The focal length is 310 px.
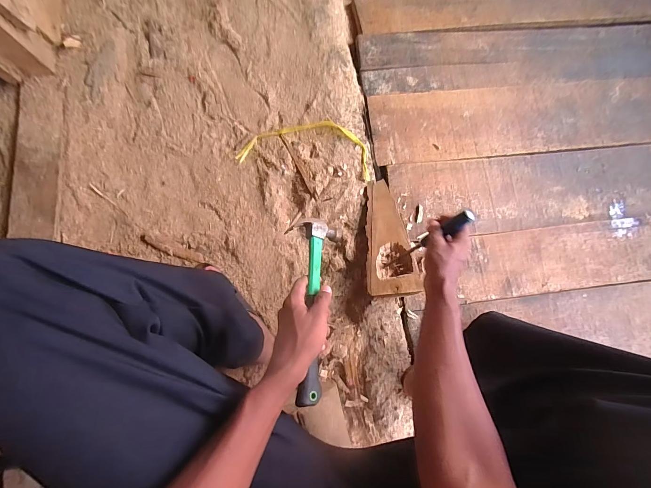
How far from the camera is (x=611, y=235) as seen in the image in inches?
29.16

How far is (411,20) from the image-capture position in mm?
816

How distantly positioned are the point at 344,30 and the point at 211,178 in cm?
51.5

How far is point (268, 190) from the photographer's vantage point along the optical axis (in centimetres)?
73.8

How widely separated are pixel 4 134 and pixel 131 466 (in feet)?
2.86

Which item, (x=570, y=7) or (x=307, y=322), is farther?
(x=570, y=7)

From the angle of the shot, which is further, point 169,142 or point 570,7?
point 570,7

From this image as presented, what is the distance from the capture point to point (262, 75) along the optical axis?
0.79 meters

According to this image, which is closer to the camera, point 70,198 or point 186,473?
point 186,473

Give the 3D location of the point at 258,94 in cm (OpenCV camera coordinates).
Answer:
(-16.7, -37.1, 77.9)

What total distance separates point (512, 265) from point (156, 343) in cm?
72.0

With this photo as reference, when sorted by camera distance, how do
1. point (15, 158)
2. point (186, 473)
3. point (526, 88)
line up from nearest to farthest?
point (186, 473) < point (15, 158) < point (526, 88)

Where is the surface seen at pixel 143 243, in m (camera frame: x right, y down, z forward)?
(-0.409, -0.001, 0.702)

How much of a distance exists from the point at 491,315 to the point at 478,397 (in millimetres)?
233

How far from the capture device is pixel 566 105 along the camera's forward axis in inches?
31.54

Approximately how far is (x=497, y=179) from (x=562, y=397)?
1.827 ft

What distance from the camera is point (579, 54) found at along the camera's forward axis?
831 millimetres

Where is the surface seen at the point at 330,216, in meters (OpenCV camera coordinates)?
(0.011, -0.063, 0.726)

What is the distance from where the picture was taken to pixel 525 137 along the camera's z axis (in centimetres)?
78.0

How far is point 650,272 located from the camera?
72.7 centimetres

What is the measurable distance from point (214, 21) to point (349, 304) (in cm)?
79.0

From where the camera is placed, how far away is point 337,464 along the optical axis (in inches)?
14.59

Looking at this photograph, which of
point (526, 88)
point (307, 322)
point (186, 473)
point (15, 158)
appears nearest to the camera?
point (186, 473)
